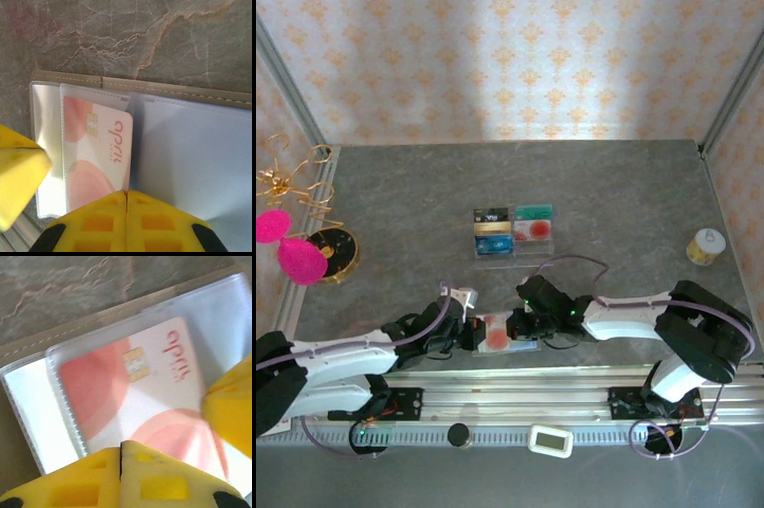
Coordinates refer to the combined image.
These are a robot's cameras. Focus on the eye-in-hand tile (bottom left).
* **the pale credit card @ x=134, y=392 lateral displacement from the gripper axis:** 3 millimeters right
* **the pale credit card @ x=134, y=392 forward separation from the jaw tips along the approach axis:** 24 millimeters
